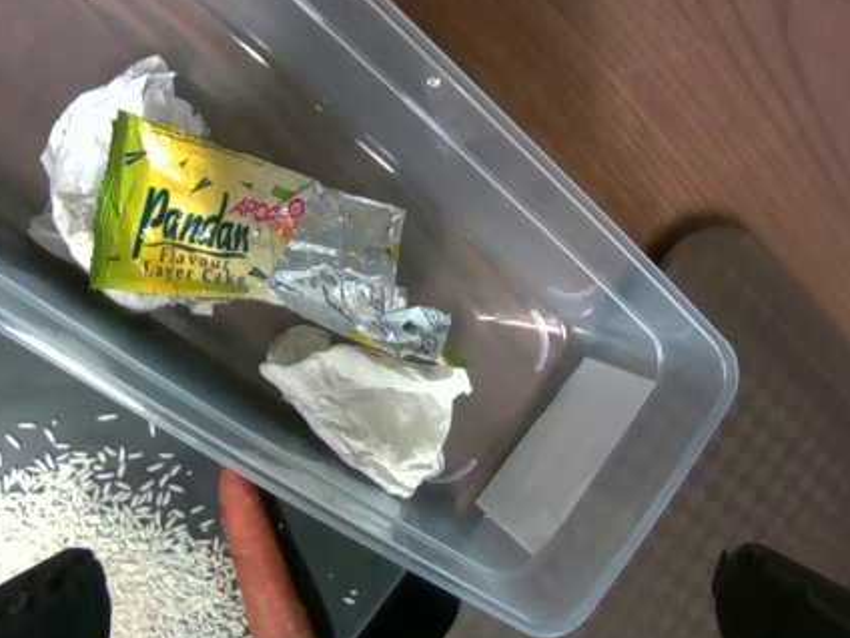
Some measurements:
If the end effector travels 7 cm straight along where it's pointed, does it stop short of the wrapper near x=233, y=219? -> Yep
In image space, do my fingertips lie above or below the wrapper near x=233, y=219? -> Below
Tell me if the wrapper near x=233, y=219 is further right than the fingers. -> Nope
